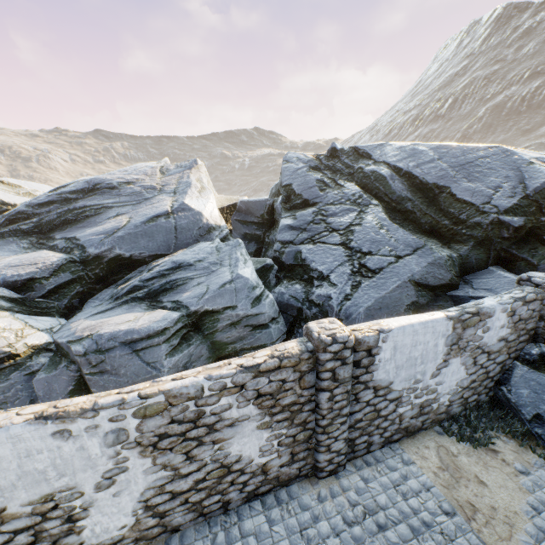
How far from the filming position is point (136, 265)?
38.5 feet

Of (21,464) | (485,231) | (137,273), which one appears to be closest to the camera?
(21,464)

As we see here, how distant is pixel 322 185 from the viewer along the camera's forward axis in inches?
500

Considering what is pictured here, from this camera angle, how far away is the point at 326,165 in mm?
14383

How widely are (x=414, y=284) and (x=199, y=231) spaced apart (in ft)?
30.3

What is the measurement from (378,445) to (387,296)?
377 cm

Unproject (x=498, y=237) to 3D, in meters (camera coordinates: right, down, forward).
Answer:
(7.22, -1.13, 8.70)

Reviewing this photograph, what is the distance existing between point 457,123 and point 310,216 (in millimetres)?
75714

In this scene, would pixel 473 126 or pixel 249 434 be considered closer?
pixel 249 434

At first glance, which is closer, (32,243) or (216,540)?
(216,540)

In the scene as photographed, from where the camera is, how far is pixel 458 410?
264 inches

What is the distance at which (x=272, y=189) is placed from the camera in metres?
18.4

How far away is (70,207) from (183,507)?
1497 cm

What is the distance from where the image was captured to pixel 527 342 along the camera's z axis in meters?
6.86

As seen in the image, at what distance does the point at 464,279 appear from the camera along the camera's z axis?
356 inches

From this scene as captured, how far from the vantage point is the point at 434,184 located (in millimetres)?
10531

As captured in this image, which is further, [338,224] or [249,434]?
[338,224]

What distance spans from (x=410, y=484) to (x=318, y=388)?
2890 mm

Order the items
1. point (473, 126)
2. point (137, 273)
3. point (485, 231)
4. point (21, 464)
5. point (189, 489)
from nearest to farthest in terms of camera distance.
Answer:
point (21, 464) < point (189, 489) < point (485, 231) < point (137, 273) < point (473, 126)

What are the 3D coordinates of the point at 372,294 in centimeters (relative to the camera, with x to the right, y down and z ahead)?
(290, 63, 791)

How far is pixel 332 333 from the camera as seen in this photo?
464cm

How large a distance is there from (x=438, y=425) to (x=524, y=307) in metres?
3.42

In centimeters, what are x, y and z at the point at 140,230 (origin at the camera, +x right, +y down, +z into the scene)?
(-560, -178, 1153)
